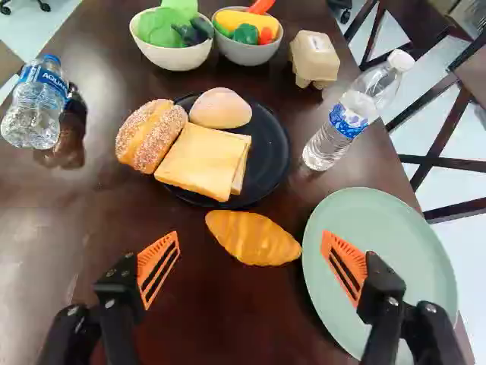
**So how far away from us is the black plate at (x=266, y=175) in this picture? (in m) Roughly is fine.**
About 0.32m.

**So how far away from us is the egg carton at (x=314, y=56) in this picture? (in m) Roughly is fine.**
About 0.39m.

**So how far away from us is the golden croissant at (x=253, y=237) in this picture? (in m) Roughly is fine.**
About 0.23m.

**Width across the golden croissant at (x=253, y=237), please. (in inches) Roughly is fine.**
About 3in.

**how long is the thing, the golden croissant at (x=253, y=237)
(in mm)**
About 124mm.

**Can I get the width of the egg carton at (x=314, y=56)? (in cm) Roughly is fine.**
About 11cm.

